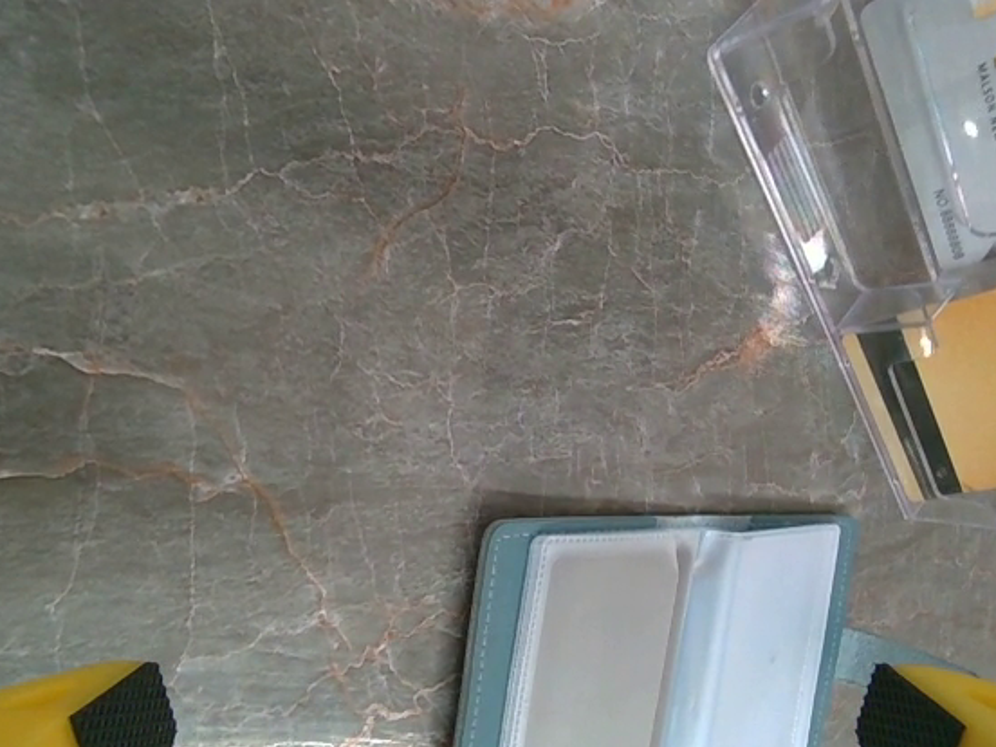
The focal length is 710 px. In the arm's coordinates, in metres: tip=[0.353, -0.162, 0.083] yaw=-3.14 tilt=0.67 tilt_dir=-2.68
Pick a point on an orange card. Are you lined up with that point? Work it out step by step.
Orange card: pixel (993, 388)
Spot straight below the gripper: (323, 552)
Gap right in the picture ≈ 0.215 m
Gap up in the picture ≈ 0.023 m
Picture right, in the arm's axes = (cos(yaw), sin(yaw)) = (cos(-3.14), sin(-3.14)) = (-1.000, -0.002)
Picture up, in the arm's axes = (-sin(yaw), cos(yaw)) = (0.002, -1.000)
Move = gap right * picture right + gap up * picture up = 0.215 * (-1.000, -0.002) + 0.023 * (0.002, -1.000) = (-0.215, -0.023) m
Goal = tip + move = (0.353, -0.162) + (-0.215, -0.023) = (0.138, -0.185) m
Length of the move = sqrt((-0.215)^2 + (-0.023)^2) = 0.216 m
Lined up (within 0.02 m)? 0.216 >= 0.02, so no
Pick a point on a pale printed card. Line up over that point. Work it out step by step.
Pale printed card: pixel (966, 109)
Spot straight below the gripper: (323, 552)
Gap right in the picture ≈ 0.166 m
Gap up in the picture ≈ 0.102 m
Picture right, in the arm's axes = (cos(yaw), sin(yaw)) = (cos(-3.14), sin(-3.14)) = (-1.000, -0.002)
Picture up, in the arm's axes = (-sin(yaw), cos(yaw)) = (0.002, -1.000)
Move = gap right * picture right + gap up * picture up = 0.166 * (-1.000, -0.002) + 0.102 * (0.002, -1.000) = (-0.166, -0.102) m
Goal = tip + move = (0.353, -0.162) + (-0.166, -0.102) = (0.187, -0.264) m
Length of the move = sqrt((-0.166)^2 + (-0.102)^2) = 0.195 m
Lined up already (within 0.02 m)? 0.195 >= 0.02, so no
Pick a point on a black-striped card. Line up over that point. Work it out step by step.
Black-striped card: pixel (921, 442)
Spot straight below the gripper: (323, 552)
Gap right in the picture ≈ 0.217 m
Gap up in the picture ≈ 0.001 m
Picture right, in the arm's axes = (cos(yaw), sin(yaw)) = (cos(-3.14), sin(-3.14)) = (-1.000, -0.002)
Picture up, in the arm's axes = (-sin(yaw), cos(yaw)) = (0.002, -1.000)
Move = gap right * picture right + gap up * picture up = 0.217 * (-1.000, -0.002) + 0.001 * (0.002, -1.000) = (-0.217, -0.001) m
Goal = tip + move = (0.353, -0.162) + (-0.217, -0.001) = (0.136, -0.163) m
Length of the move = sqrt((-0.217)^2 + (-0.001)^2) = 0.217 m
Lined up already (within 0.02 m)? 0.217 >= 0.02, so no
